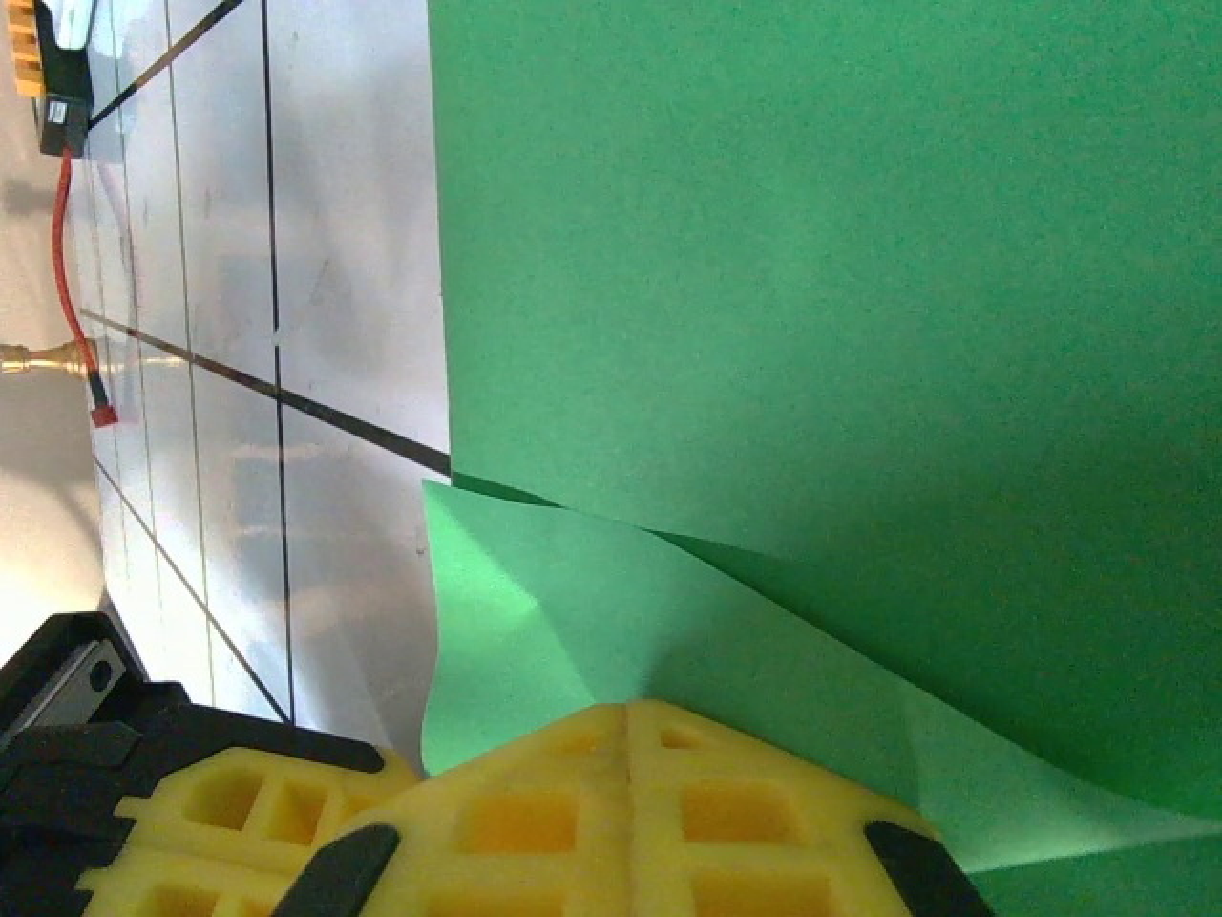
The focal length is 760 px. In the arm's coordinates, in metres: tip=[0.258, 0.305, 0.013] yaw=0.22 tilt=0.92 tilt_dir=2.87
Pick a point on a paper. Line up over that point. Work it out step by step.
Paper: at (821, 287)
Going straight down, the gripper lands at: (657, 732)
Gap right in the picture: about 0.026 m
Gap up in the picture: about 0.053 m
Picture right, in the arm's axes = (cos(yaw), sin(yaw)) = (cos(0.22), sin(0.22)) = (0.976, 0.218)
Picture up, in the arm's axes = (-sin(yaw), cos(yaw)) = (-0.218, 0.976)
Move = gap right * picture right + gap up * picture up = 0.026 * (0.976, 0.218) + 0.053 * (-0.218, 0.976) = (0.014, 0.057) m
Target = tip + move = (0.258, 0.305) + (0.014, 0.057) = (0.272, 0.362) m
Distance to move = sqrt(0.014^2 + 0.057^2) = 0.059 m
Lined up before moving (within 0.02 m)? 0.059 >= 0.02, so no
